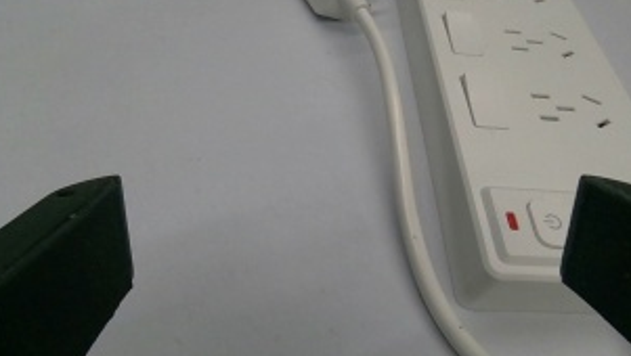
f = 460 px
How far into the scene is the strip at (523, 95), counting from the camera?

around 0.191 m

In three-dimensional space, how far apart are the point at (401, 120) and the strip at (523, 95)?

around 0.054 m

which one closer to camera, the point at (273, 193) or the point at (170, 346)?

the point at (170, 346)

